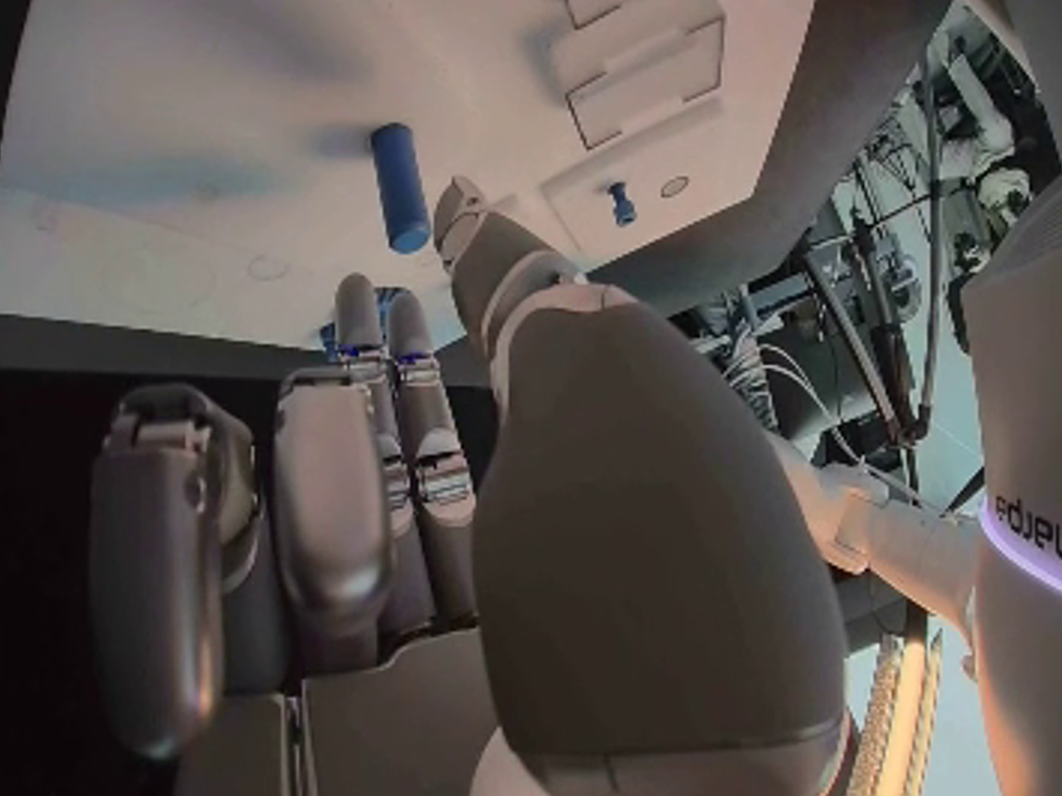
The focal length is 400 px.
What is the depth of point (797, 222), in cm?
42.5
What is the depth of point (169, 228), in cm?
13.8
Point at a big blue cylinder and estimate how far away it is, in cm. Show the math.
Position in the image: (405, 210)
Edges: (388, 128), (412, 248)
Span in pixels = sqrt((412 - 388)^2 + (248 - 128)^2) = 122 px
Real span: about 4.2 cm
Distance = focal length * real span / span in pixels = 400 * 4.2 / 122 = 13.8 cm
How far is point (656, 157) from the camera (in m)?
0.21
